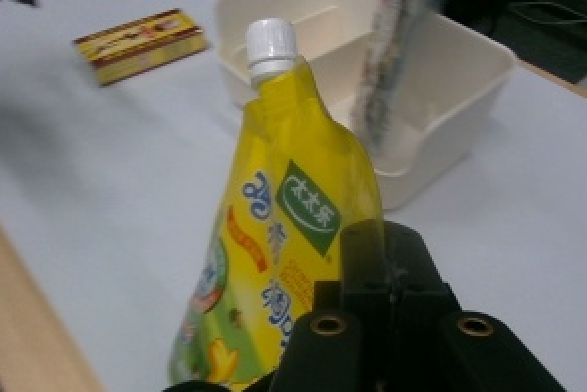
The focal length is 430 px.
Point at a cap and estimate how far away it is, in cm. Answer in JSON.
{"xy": [271, 36], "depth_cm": 12.4}
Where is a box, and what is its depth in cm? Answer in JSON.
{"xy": [124, 50], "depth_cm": 43.4}
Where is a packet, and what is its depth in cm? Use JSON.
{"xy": [301, 194], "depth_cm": 12.1}
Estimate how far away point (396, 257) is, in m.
0.095
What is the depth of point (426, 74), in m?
0.390
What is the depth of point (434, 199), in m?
0.355
